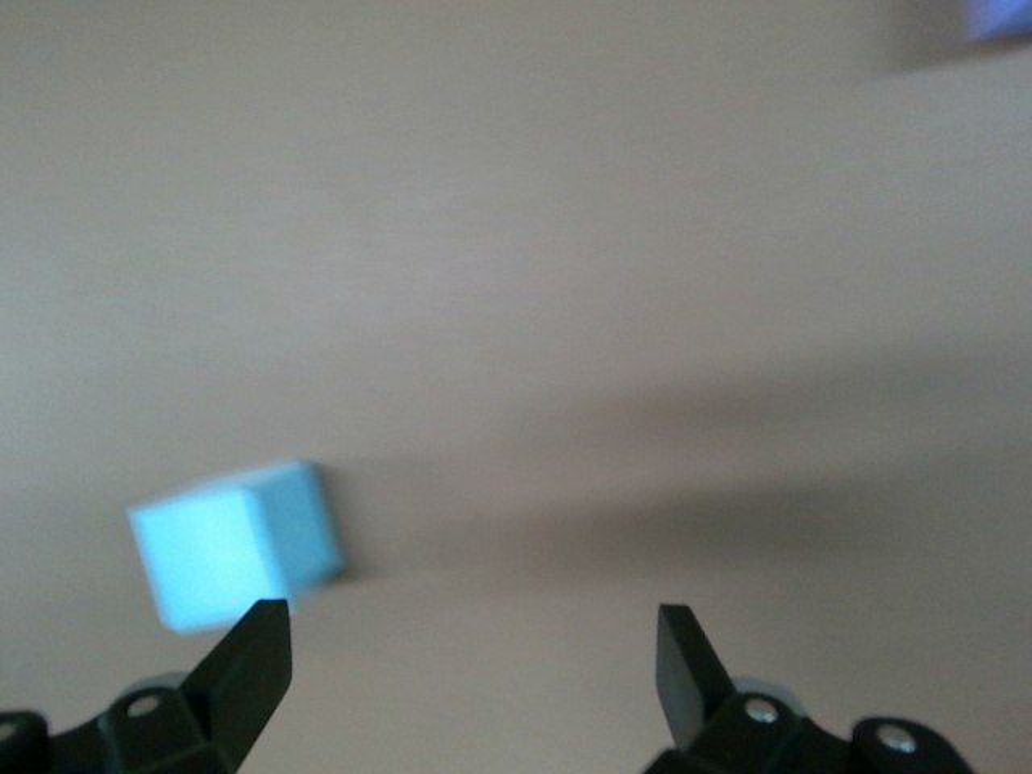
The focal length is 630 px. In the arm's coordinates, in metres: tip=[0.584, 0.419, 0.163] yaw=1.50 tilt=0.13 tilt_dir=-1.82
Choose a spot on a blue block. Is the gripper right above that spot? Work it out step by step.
Blue block: at (242, 539)
Going straight down, the gripper lands at: (536, 474)
Error right in the image ≈ -0.128 m
Error up in the image ≈ -0.018 m
Image right, in the arm's axes = (cos(yaw), sin(yaw)) = (cos(1.50), sin(1.50)) = (0.071, 0.997)
Image up, in the arm's axes = (-sin(yaw), cos(yaw)) = (-0.997, 0.071)
Move = error right · image right + error up · image up = -0.128 · (0.071, 0.997) + (-0.018) · (-0.997, 0.071) = (0.009, -0.129) m
Target = tip + move = (0.584, 0.419) + (0.009, -0.129) = (0.593, 0.290) m
Length of the move = √(0.009² + (-0.129)²) = 0.129 m
Lined up (within 0.02 m)? 0.129 ≥ 0.02, so no
